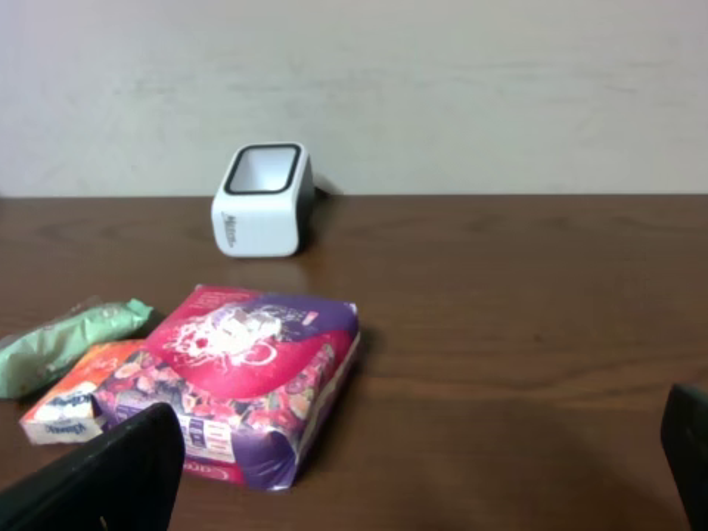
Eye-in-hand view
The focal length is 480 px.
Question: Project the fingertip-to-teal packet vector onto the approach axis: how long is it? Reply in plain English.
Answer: About 19.8 cm, forward only.

